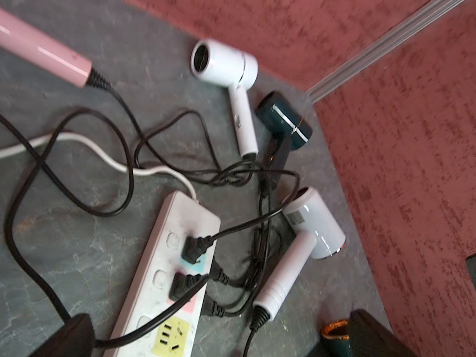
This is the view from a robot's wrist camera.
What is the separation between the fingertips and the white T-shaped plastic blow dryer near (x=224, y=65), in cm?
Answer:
approximately 43.1 centimeters
